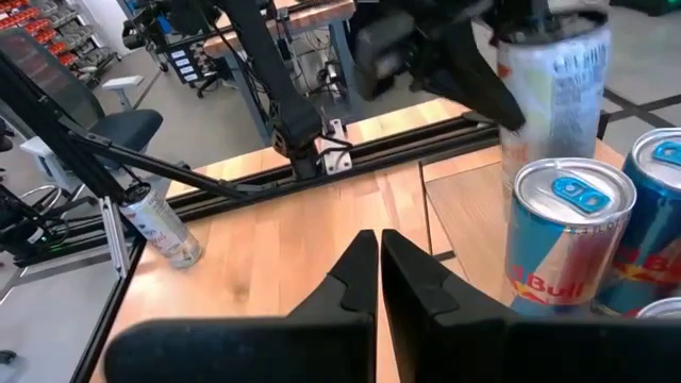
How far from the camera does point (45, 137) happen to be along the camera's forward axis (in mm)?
542

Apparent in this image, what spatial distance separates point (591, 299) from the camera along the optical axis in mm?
198

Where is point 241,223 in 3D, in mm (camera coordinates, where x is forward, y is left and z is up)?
(655, 190, -62)

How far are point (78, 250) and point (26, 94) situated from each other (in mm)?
347

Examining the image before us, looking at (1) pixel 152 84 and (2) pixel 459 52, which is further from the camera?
(1) pixel 152 84

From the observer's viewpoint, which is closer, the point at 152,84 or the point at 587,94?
the point at 587,94

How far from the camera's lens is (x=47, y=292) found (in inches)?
74.80

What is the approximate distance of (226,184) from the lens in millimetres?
663

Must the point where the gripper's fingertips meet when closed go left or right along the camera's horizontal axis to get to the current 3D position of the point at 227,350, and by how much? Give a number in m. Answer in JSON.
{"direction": "left", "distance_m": 0.023}

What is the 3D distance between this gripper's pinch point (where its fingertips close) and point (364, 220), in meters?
0.47

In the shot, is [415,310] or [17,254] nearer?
[415,310]

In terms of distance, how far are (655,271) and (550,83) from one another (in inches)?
4.72

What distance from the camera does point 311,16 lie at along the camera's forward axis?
5.595 feet

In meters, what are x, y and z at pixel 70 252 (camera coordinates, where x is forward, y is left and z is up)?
(0.714, 0.562, -0.128)

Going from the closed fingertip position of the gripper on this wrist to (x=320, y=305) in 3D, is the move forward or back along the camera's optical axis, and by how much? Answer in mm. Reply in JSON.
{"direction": "back", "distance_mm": 46}

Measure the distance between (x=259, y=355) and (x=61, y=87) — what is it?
2.46 m

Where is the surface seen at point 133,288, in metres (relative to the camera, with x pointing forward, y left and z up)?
(0.598, 0.361, -0.169)

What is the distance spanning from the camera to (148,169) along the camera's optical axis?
0.60m

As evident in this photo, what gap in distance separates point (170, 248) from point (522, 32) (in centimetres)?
56.0

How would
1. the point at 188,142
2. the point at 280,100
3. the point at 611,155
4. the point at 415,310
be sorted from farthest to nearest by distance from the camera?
the point at 188,142
the point at 280,100
the point at 611,155
the point at 415,310

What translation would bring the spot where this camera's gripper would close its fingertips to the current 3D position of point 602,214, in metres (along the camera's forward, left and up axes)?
(0.049, -0.109, 0.008)

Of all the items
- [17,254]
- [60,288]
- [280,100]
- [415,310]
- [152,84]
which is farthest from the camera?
[152,84]

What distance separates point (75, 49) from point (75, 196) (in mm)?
3252

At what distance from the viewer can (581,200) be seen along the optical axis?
16.6 centimetres

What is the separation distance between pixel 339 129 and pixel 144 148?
60.79 inches

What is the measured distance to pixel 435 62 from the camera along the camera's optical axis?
232 mm

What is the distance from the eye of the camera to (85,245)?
709mm
